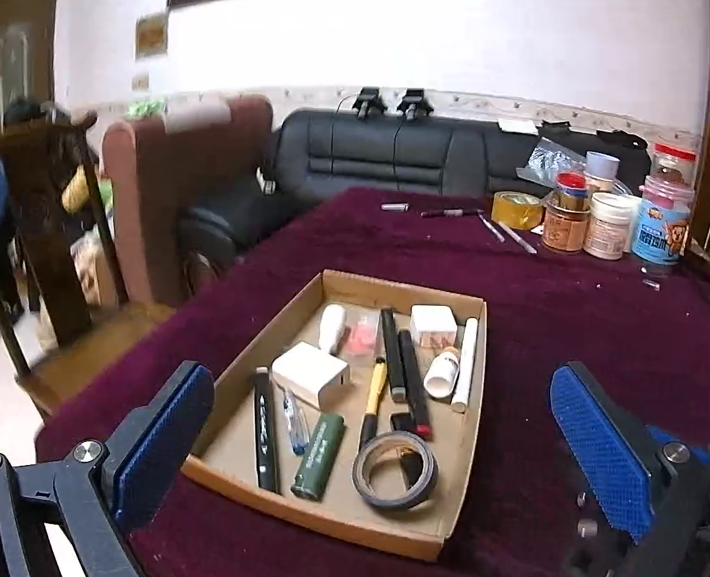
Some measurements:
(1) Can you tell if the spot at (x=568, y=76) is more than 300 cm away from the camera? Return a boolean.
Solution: False
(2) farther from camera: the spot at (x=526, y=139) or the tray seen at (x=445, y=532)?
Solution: The spot at (x=526, y=139) is farther.
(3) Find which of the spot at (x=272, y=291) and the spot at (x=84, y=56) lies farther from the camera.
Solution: The spot at (x=84, y=56), it's more distant.
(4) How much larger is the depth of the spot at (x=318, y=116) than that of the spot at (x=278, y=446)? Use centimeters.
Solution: 149.6 cm behind.
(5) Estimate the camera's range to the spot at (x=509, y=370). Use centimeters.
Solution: The spot at (x=509, y=370) sits about 39.6 cm away.
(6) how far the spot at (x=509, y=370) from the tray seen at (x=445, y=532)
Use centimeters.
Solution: approx 21.7 cm
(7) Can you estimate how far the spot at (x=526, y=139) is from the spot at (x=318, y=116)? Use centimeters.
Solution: Roughly 98.4 cm.
